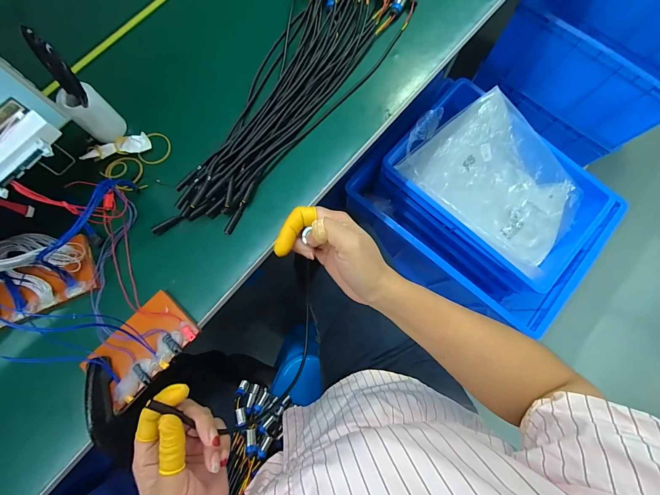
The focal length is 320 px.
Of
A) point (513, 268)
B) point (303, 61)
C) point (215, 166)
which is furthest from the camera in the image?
point (513, 268)

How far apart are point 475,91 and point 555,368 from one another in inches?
25.43

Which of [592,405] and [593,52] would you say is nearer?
[592,405]

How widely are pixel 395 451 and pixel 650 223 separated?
1474 millimetres

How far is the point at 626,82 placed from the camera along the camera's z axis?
0.84 meters

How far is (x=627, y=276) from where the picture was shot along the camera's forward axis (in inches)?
46.18

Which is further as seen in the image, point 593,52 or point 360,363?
point 593,52

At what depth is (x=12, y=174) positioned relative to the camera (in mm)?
296

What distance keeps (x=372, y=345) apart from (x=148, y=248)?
0.36 meters

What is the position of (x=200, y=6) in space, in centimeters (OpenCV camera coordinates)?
(-19.2, -35.7, 47.0)

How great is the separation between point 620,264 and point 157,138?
5.030 ft

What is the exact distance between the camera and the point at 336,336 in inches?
21.75

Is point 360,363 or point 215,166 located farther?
point 360,363

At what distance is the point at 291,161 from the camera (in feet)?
1.43

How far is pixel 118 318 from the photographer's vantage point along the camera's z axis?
1.225 feet

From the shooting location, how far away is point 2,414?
40.2cm

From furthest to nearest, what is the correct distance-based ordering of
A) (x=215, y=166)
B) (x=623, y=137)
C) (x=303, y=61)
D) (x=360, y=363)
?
1. (x=623, y=137)
2. (x=360, y=363)
3. (x=303, y=61)
4. (x=215, y=166)

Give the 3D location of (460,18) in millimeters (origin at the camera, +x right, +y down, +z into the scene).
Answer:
(205, -360, 499)

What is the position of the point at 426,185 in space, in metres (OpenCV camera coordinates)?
(0.221, -0.143, 0.731)

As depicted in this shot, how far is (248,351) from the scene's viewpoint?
1134mm

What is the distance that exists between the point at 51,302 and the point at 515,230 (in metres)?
0.83

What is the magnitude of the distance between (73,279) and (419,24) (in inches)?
23.96

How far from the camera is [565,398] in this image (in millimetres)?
268
